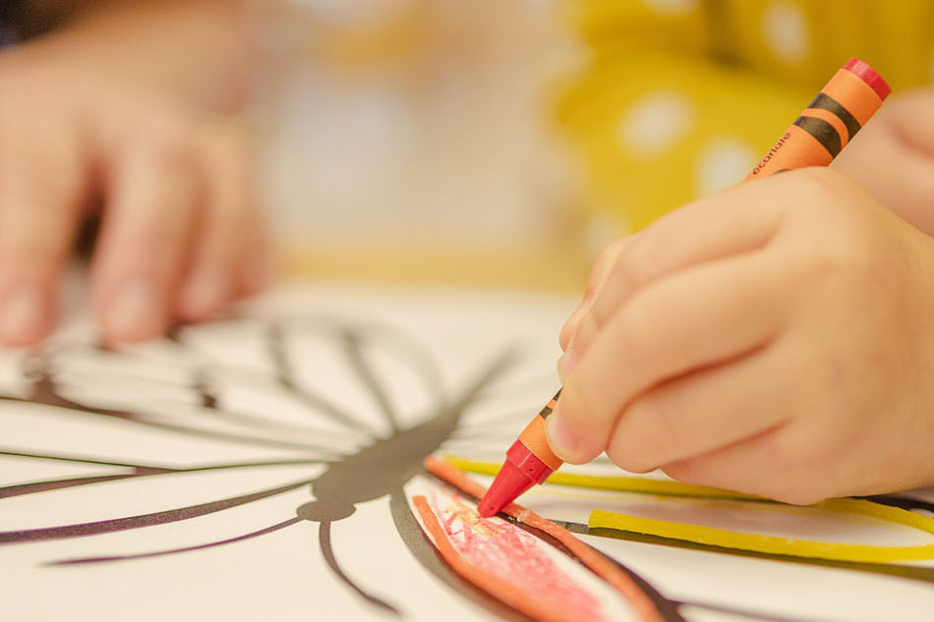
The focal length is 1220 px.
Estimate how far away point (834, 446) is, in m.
0.163
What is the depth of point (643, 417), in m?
0.165
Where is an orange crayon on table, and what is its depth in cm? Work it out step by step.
Position in the image: (784, 156)
Endpoints: (483, 514), (872, 68)
Apparent size = √((872 − 483)² + (514 − 68)²) = 592 px
Physical size ≈ 8.6 cm
Distance from the camera = focal length × physical size / apparent size = 1220 × 8.6 / 592 = 17.7 cm
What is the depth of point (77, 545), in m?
0.171
